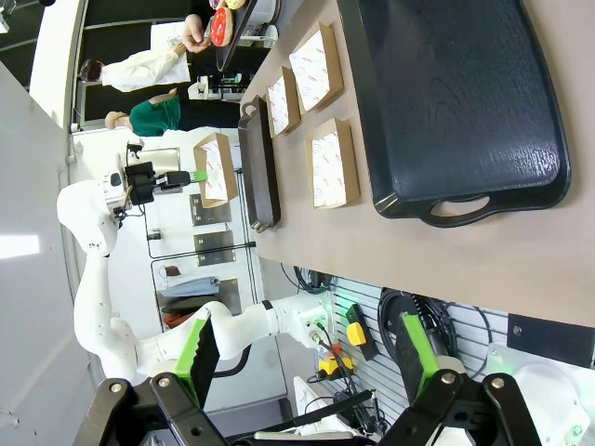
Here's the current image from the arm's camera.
Is the spot at pixel column 189, row 115 more than 1.2 m from where the picture was taken?
yes
Need the closer of the spot at pixel column 142, row 113 and the spot at pixel column 271, row 54 to the camera. Use a full sentence.
Depth-wise, of the spot at pixel column 142, row 113 and the spot at pixel column 271, row 54, the nearer is the spot at pixel column 271, row 54.
depth from camera for the spot at pixel column 89, row 99
Use a full sentence.
Along the camera's viewing axis, the spot at pixel column 89, row 99 is 3.47 m out.
What's the range from the camera to the spot at pixel column 558, row 297? Use a full sentence.
The spot at pixel column 558, row 297 lies at roughly 0.24 m from the camera.
The spot at pixel column 70, row 311 and the spot at pixel column 301, row 219: which one is nearer to the camera? Use a full sentence.
Looking at the spot at pixel column 70, row 311 and the spot at pixel column 301, row 219, the camera sits closer to the spot at pixel column 301, row 219.
